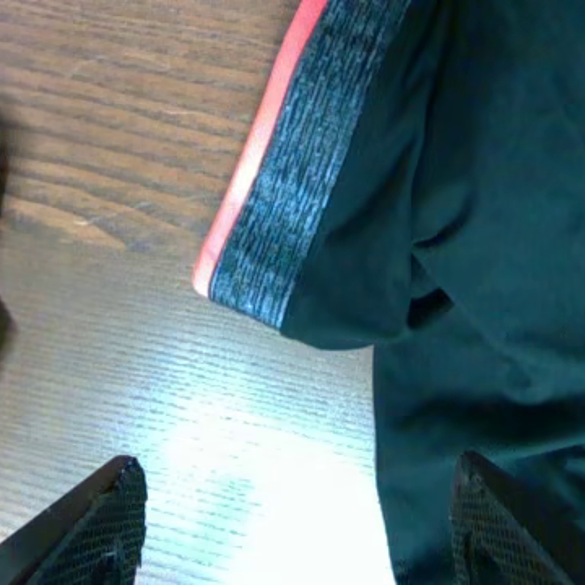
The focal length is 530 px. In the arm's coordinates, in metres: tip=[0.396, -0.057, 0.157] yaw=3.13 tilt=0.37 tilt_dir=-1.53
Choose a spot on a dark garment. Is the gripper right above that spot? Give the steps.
Dark garment: pixel (550, 241)
Where the gripper would land: (289, 335)
Gap right in the picture ≈ 0.119 m
Gap up in the picture ≈ 0.045 m
Picture right, in the arm's axes = (cos(yaw), sin(yaw)) = (cos(3.13), sin(3.13)) = (-1.000, 0.012)
Picture up, in the arm's axes = (-sin(yaw), cos(yaw)) = (-0.012, -1.000)
Move = gap right * picture right + gap up * picture up = 0.119 * (-1.000, 0.012) + 0.045 * (-0.012, -1.000) = (-0.120, -0.044) m
Target = tip + move = (0.396, -0.057) + (-0.120, -0.044) = (0.276, -0.101) m
Distance to move = sqrt((-0.120)^2 + (-0.044)^2) = 0.128 m
Lined up (within 0.02 m)? 0.128 >= 0.02, so no
